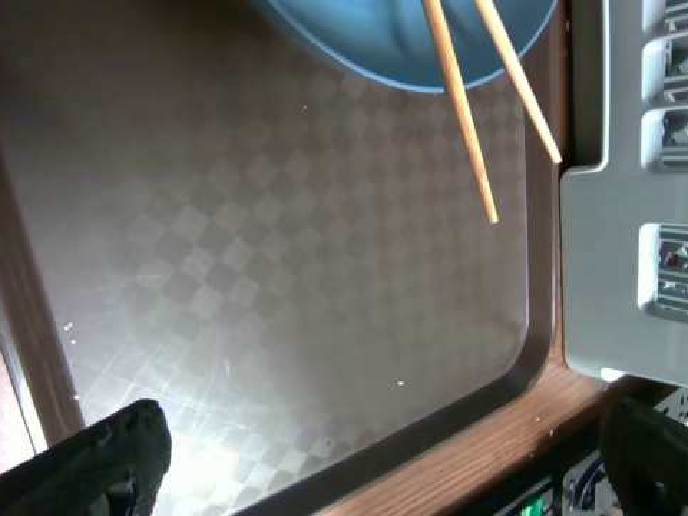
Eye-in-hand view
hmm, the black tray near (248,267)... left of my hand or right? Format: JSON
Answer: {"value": "left"}
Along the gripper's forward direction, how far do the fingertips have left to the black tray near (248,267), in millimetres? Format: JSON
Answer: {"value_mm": 119}
